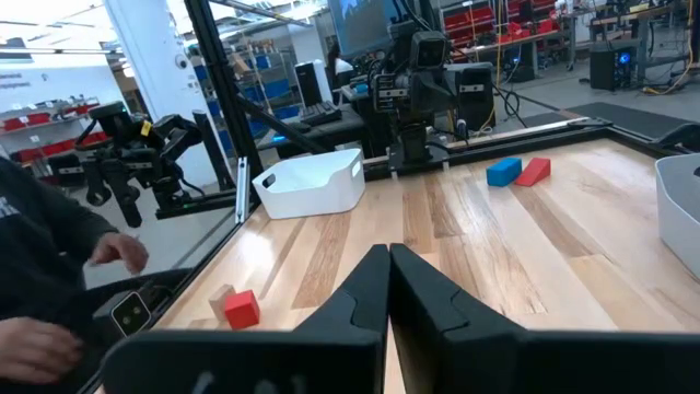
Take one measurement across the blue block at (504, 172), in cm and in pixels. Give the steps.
Real span: about 5.8 cm
Edges: (487, 172), (520, 172)
Span in pixels = 520 - 487 = 33 px
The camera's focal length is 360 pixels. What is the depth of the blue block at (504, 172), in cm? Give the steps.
Distance = focal length * real span / span in pixels = 360 * 5.8 / 33 = 63.3 cm
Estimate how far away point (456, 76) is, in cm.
53.1
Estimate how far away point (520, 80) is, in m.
5.53
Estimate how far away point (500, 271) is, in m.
0.39
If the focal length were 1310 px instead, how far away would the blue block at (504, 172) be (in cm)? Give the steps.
Distance = focal length * real span / span in pixels = 1310 * 5.8 / 33 = 230.2 cm
